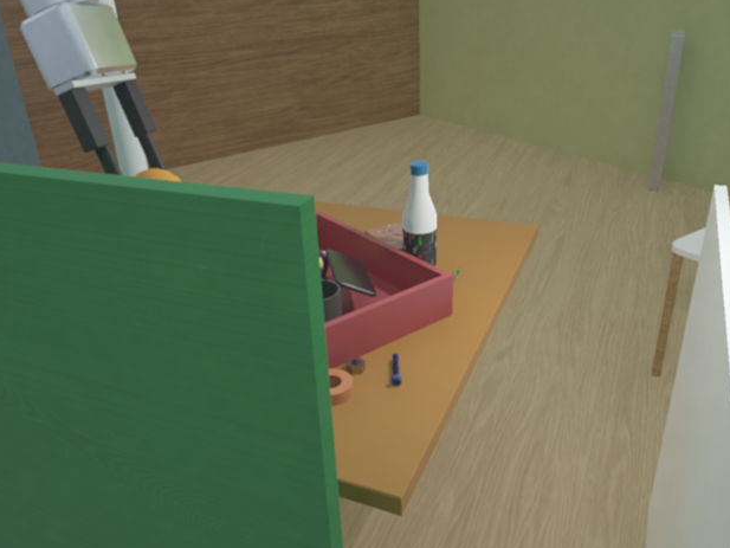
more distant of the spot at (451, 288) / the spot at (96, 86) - the spot at (451, 288)
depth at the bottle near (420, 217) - 112.6 cm
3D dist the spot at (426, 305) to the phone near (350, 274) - 14.5 cm
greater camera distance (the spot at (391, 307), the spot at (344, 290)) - the spot at (344, 290)
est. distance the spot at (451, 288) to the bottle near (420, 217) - 13.5 cm
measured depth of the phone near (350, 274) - 112.0 cm
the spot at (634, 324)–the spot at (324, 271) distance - 163.2 cm
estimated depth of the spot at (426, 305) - 106.5 cm
